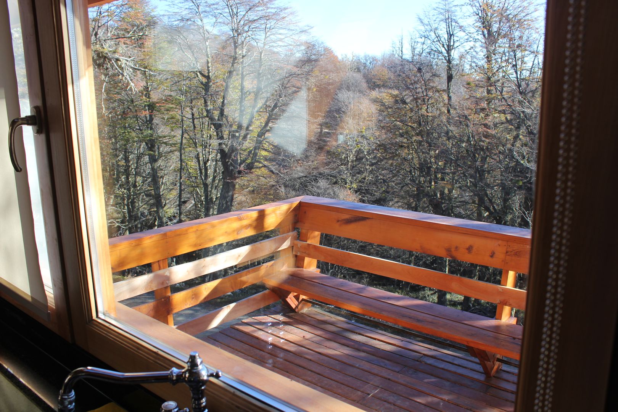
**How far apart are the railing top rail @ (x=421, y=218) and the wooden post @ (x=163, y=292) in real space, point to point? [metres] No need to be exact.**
2.0 m

